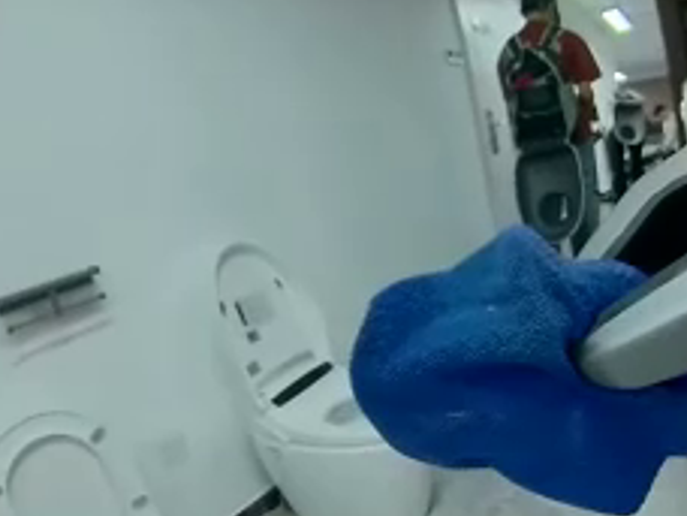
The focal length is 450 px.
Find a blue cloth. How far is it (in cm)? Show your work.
Position in the image: (465, 375)
Opposite edges: (514, 481), (587, 260)
Size in the image = sqrt((587 - 514)^2 + (481 - 260)^2) = 233 px
True size: about 8.5 cm
Distance = focal length * true size / size in the image = 450 * 8.5 / 233 = 16.4 cm
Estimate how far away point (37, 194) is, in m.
1.107
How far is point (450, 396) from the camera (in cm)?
15.7
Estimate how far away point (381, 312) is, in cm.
16.7
